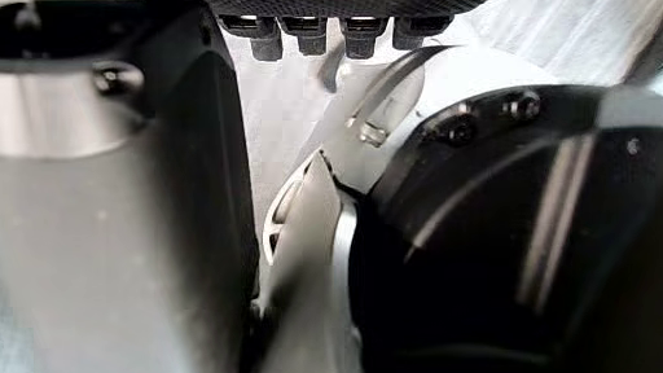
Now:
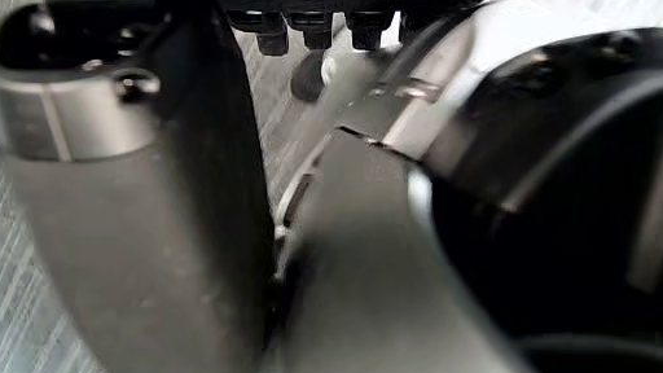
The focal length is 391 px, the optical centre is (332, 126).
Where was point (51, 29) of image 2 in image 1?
on the gripper
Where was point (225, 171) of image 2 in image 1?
on the gripper
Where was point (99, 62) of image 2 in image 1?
on the gripper
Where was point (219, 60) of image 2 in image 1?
on the gripper
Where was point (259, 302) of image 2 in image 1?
on the gripper
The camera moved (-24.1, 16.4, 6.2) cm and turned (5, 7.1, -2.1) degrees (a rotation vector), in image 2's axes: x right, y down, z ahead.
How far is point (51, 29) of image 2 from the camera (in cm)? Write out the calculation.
Match in image 1: it moves with the camera, so can't triangulate
Estimated depth: about 4.9 cm
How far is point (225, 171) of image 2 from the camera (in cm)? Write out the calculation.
Match in image 1: it moves with the camera, so can't triangulate
Estimated depth: about 6.4 cm
